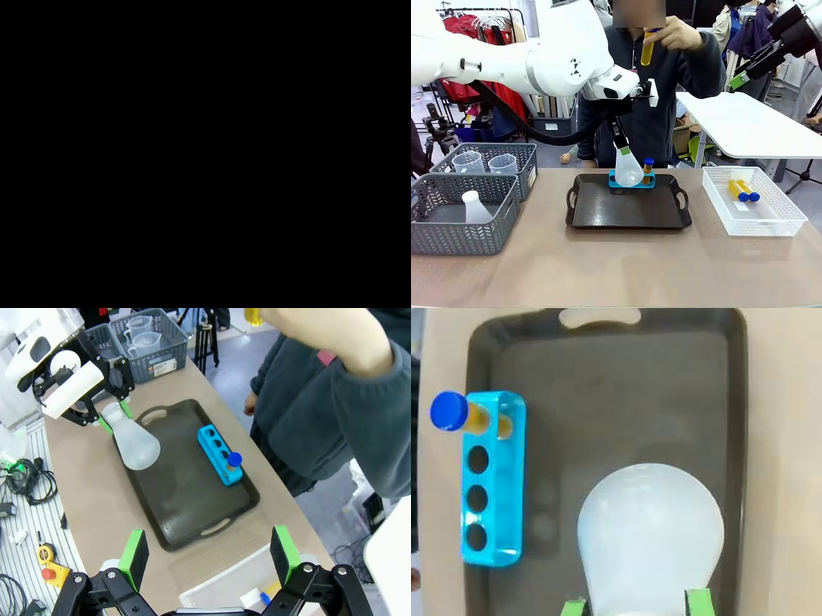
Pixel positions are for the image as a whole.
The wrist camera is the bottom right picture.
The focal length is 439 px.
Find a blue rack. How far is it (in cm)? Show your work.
Location: (503, 496)
Endpoints: (491, 568), (495, 391)
Apparent size = √((495 − 491)² + (568 − 391)²) = 177 px
Real size ≈ 17.2 cm
Distance from the camera = focal length × real size / apparent size = 439 × 17.2 / 177 = 42.7 cm
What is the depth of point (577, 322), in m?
0.431
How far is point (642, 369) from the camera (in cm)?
41.7
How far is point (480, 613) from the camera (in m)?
0.475
